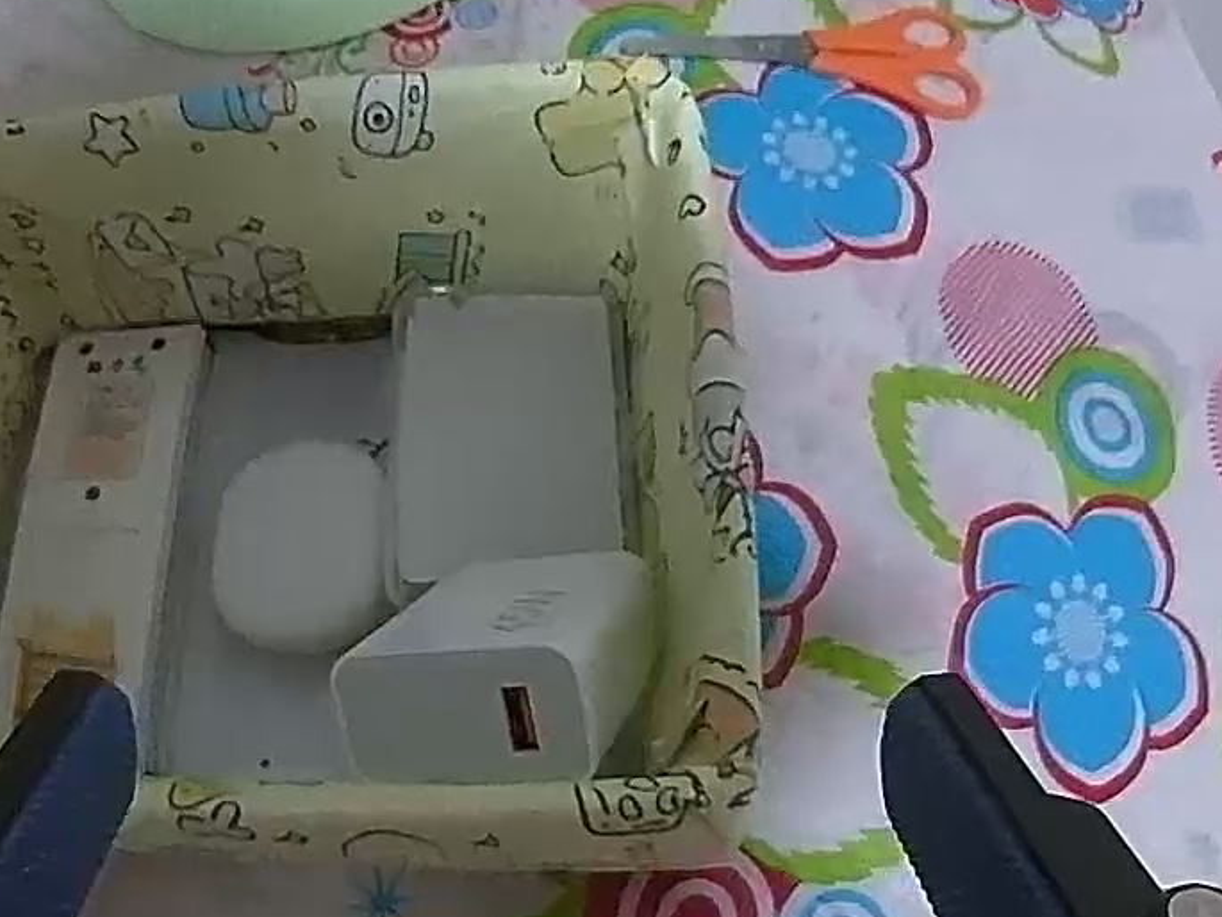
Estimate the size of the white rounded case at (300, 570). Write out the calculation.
Physical span ~ 5.5 cm
Opposite edges: (298, 441), (302, 654)
Apparent span = sqrt((302 - 298)**2 + (654 - 441)**2) = 213 px
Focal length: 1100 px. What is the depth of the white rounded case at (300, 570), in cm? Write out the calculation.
Distance = focal length * physical span / apparent span = 1100 * 5.5 / 213 = 28.4 cm
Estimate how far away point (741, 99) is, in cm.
36.2
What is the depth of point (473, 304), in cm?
28.0
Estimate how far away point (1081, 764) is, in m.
0.251
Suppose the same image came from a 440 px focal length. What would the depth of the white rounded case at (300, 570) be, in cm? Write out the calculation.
Distance = focal length * physical span / apparent span = 440 * 5.5 / 213 = 11.4 cm
